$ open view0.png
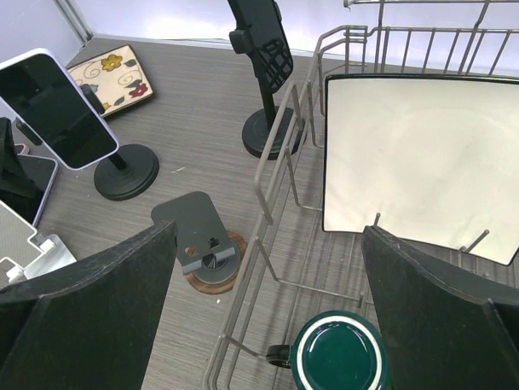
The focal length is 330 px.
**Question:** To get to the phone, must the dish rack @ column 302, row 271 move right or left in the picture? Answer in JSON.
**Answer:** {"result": "left"}

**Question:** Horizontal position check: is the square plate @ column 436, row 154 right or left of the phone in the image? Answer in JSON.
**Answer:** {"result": "right"}

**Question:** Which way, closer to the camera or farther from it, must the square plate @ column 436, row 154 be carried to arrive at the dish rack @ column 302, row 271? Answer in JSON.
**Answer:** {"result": "farther"}

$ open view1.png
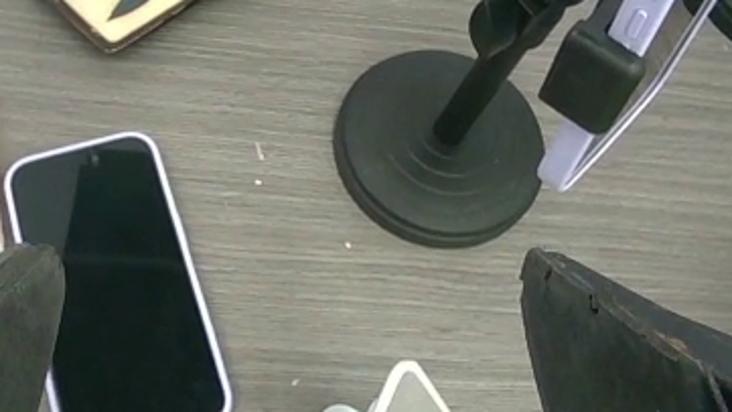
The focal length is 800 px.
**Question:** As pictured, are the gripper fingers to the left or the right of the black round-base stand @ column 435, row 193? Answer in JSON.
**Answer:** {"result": "left"}

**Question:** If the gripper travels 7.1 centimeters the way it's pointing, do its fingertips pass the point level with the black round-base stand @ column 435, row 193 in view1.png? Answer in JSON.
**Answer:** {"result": false}

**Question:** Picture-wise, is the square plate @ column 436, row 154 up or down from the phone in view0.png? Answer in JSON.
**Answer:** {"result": "down"}

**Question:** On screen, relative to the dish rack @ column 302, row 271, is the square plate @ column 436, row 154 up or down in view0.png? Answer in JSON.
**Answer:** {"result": "up"}

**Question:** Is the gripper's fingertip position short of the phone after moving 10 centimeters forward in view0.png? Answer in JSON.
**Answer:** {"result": true}

